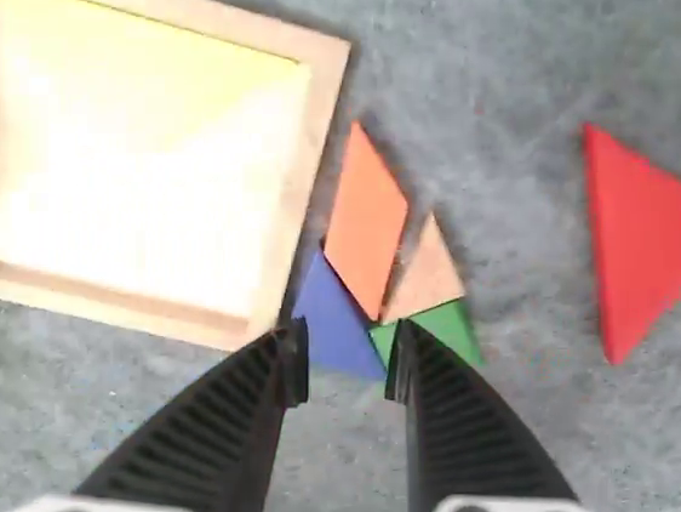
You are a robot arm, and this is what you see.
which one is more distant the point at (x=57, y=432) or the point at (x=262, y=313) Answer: The point at (x=57, y=432).
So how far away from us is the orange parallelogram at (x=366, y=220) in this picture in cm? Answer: 19.3 cm.
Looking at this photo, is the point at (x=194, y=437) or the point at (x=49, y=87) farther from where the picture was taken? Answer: The point at (x=49, y=87).
